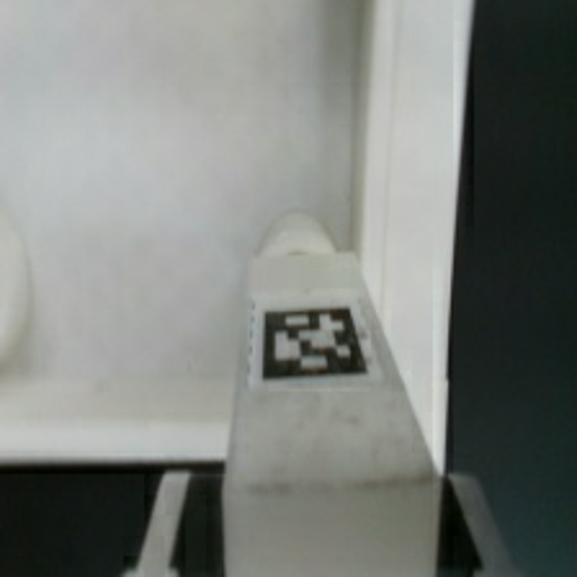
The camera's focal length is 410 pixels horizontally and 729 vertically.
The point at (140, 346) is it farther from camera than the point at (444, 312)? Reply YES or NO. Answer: YES
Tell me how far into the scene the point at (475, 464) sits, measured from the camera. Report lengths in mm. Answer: 160
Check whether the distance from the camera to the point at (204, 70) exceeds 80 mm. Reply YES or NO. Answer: YES
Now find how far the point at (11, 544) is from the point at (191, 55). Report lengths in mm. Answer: 134
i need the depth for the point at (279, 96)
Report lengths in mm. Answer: 143
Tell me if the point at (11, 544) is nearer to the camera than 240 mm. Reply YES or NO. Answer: YES
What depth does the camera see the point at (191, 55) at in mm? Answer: 142
